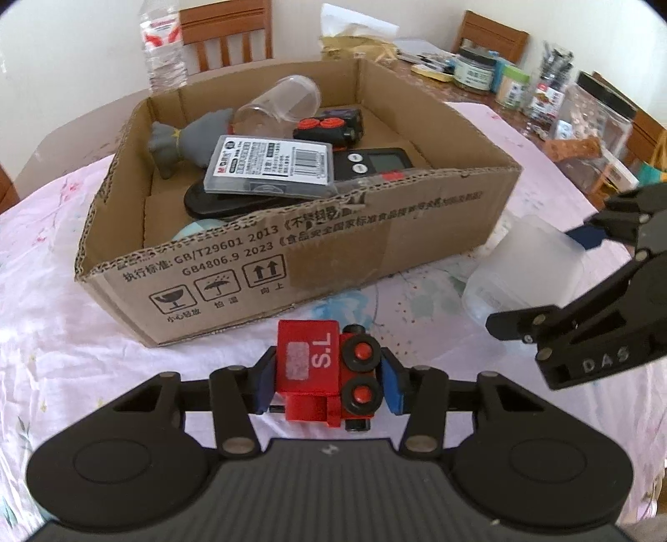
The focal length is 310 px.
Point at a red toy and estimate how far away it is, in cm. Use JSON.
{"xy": [325, 367], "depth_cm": 13.2}
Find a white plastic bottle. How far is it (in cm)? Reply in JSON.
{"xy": [170, 34], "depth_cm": 28.5}
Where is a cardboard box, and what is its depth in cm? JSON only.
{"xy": [272, 260], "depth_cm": 14.3}
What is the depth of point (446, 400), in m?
0.077
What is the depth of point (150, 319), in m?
0.141
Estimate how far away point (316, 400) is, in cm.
13.2
